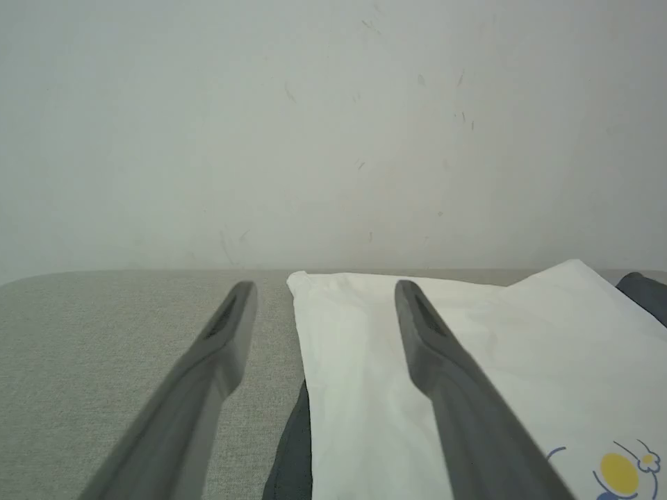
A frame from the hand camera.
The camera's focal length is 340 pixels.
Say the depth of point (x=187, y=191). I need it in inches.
That's 20.9 inches.
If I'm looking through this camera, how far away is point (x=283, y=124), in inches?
Roughly 19.6 inches.
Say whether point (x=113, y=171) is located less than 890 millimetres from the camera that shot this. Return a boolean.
true
